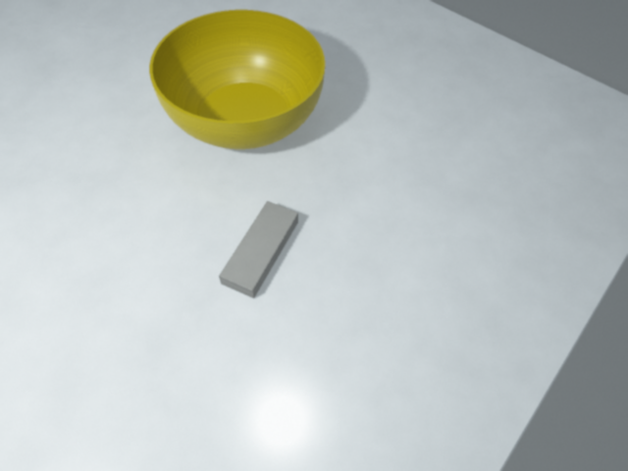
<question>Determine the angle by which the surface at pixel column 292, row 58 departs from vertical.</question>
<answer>roughly 27 deg</answer>
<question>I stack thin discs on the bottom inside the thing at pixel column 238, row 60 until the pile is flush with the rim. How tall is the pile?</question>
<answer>roughly 83 millimetres</answer>
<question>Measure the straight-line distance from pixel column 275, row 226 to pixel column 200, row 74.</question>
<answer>roughly 276 millimetres</answer>
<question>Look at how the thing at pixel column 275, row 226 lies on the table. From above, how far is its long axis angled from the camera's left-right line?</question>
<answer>roughly 65 deg</answer>
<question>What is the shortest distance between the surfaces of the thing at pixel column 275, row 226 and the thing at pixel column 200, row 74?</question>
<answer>roughly 71 millimetres</answer>
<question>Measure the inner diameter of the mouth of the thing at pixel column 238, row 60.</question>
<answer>roughly 207 millimetres</answer>
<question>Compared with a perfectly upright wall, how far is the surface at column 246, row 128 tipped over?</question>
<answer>roughly 1 deg</answer>
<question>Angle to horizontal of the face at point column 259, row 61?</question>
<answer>roughly 47 deg</answer>
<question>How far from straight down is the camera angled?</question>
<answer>roughly 33 deg</answer>
